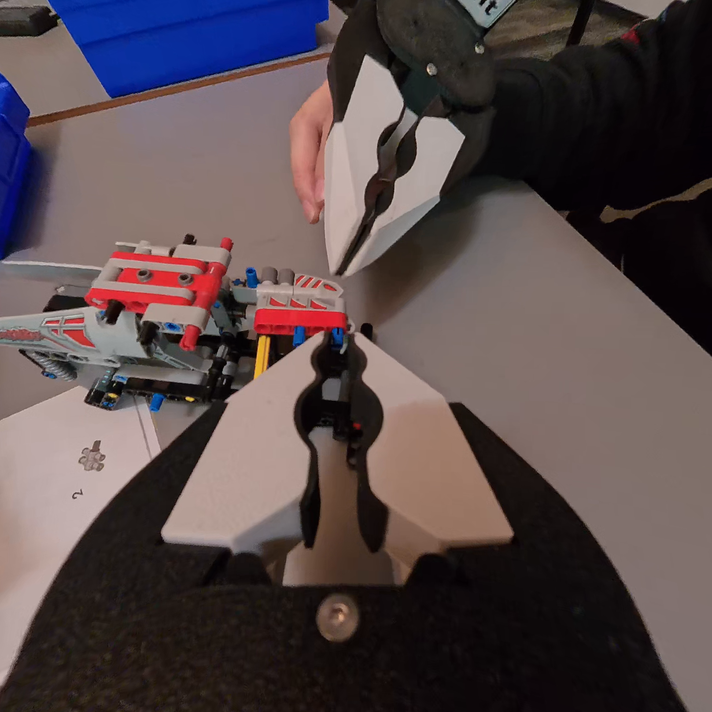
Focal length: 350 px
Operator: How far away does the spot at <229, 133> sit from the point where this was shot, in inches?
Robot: Approximately 14.8 inches.
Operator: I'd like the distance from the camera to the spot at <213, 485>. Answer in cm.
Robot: About 7.1 centimeters.
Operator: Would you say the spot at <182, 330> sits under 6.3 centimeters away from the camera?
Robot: No
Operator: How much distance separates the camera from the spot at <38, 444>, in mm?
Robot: It's 194 millimeters away.
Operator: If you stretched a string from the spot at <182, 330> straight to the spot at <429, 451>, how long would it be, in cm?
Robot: Best guess: 9.9 centimeters.
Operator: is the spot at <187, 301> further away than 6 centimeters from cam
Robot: Yes
